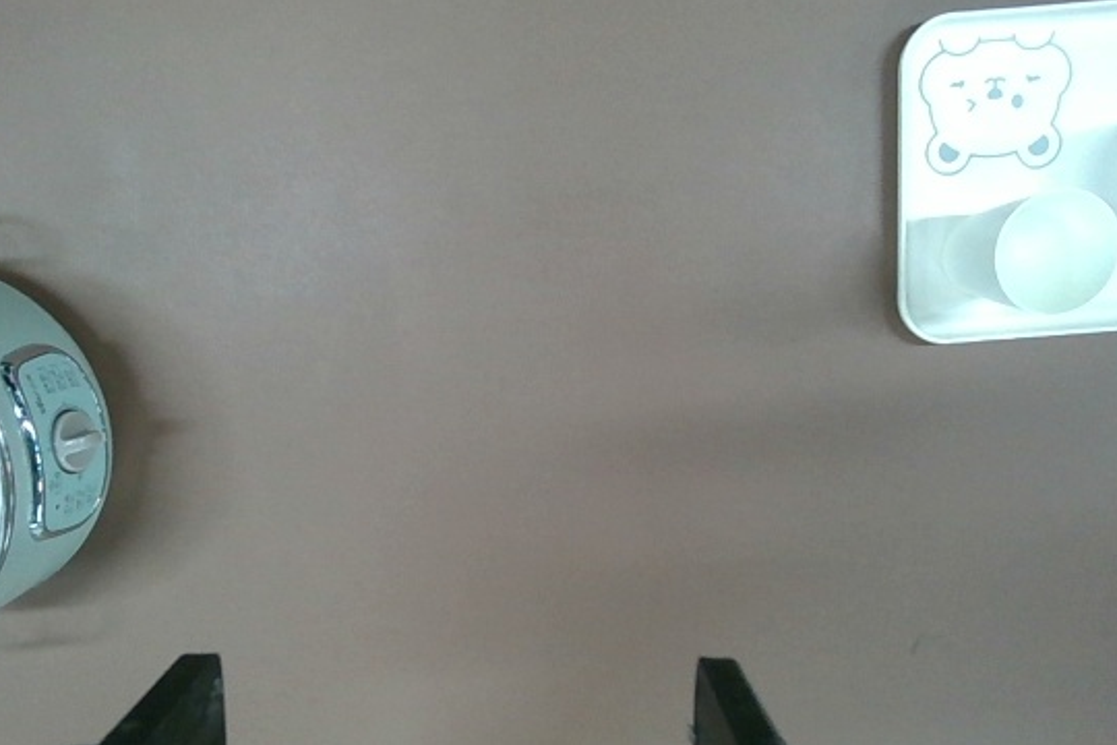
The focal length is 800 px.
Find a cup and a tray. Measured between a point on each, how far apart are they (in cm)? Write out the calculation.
Cup: at (1058, 251), depth ≈ 48.3 cm
Tray: at (1103, 79), depth ≈ 54.5 cm
Difference in the image plane ≈ 14.9 cm
Depth difference = 54.5 − 48.3 = 6.2 cm
Total distance = √(difference in the image plane² + depth difference²) = √(14.9² + 6.2²) = 16.1 cm
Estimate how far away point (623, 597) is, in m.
0.610
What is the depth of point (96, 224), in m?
0.568
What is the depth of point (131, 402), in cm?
58.9
